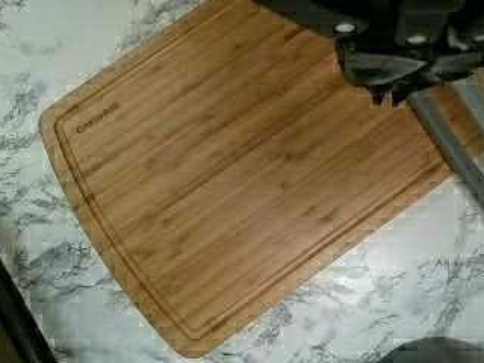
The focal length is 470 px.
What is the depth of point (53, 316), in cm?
45.2
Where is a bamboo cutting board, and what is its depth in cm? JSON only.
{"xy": [232, 182], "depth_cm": 46.2}
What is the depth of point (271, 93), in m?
0.473
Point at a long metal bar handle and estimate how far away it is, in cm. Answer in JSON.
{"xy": [462, 159], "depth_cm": 44.0}
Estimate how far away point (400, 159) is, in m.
0.460
